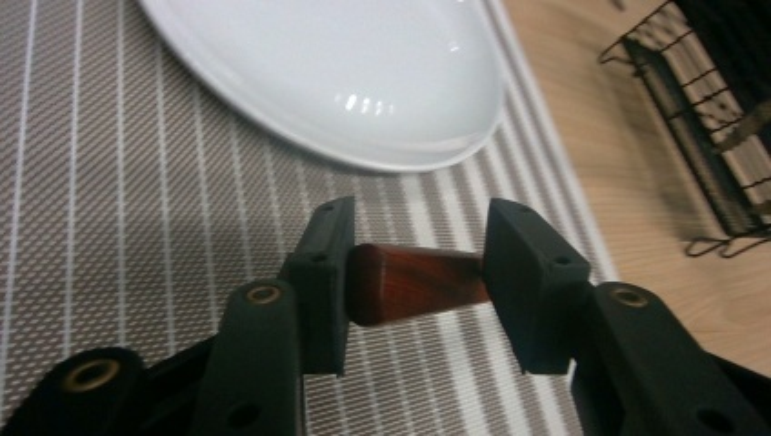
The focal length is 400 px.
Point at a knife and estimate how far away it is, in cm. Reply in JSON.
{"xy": [413, 284], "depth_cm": 9.5}
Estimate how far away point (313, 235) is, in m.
0.086
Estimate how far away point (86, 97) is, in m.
0.136
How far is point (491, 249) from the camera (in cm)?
10.2
